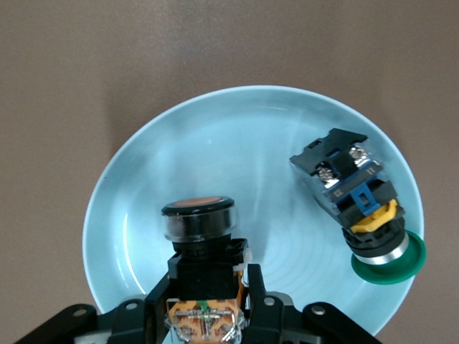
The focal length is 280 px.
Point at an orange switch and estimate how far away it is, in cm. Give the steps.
Location: (199, 216)
Edge pixels: (169, 271), (243, 269)
Span in the image = sqrt((243 - 169)**2 + (271 - 269)**2) = 74 px
Real span ~ 3.5 cm
Distance = focal length * real span / span in the image = 280 * 3.5 / 74 = 13.2 cm
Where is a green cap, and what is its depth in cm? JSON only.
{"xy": [391, 269], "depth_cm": 14.2}
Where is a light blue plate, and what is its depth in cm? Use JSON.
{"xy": [144, 185], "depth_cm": 15.3}
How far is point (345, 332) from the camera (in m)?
0.095
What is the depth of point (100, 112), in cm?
14.3
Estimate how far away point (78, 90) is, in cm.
14.0
